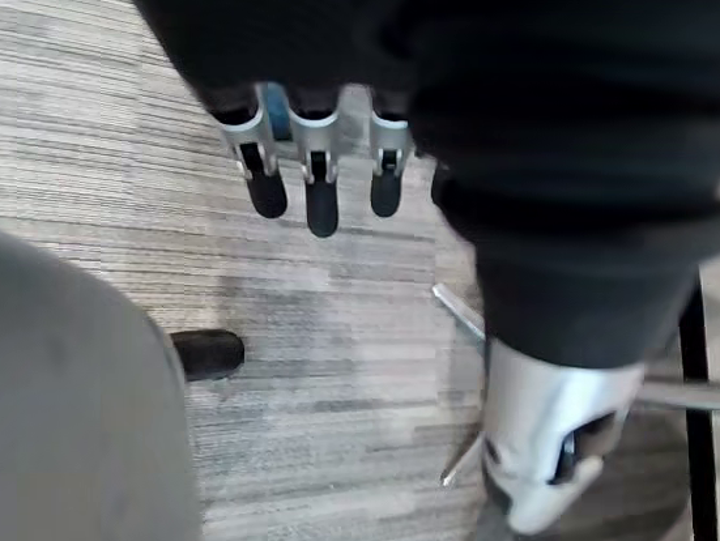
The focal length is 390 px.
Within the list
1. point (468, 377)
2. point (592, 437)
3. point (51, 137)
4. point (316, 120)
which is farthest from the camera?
point (468, 377)

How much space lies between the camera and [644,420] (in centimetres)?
78.6

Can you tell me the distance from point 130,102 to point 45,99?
0.308ft

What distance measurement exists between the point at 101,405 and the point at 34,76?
22.53 inches

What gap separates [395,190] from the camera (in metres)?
0.17

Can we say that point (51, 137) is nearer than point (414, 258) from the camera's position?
Yes

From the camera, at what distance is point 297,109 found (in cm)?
13.2

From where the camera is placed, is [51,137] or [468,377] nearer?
[51,137]

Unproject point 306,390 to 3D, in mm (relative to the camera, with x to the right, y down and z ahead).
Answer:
(-77, 173, 559)

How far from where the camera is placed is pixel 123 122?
1.755 feet

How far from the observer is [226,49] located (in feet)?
0.21

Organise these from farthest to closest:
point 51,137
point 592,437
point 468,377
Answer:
point 468,377, point 51,137, point 592,437

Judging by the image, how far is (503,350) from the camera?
6.0cm

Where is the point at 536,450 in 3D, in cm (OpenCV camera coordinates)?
(3.4, 3.5, 7.4)

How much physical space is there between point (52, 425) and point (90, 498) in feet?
0.08

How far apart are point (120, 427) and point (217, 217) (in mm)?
456

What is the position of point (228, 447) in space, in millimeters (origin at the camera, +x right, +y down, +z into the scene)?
(-175, 235, 511)

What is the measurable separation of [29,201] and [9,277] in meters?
0.46

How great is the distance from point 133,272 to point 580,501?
83.4 centimetres

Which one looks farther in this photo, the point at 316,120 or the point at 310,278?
the point at 310,278

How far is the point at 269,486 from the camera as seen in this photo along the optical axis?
0.52m

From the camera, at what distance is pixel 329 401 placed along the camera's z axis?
1.865 ft

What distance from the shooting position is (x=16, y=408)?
0.339 ft
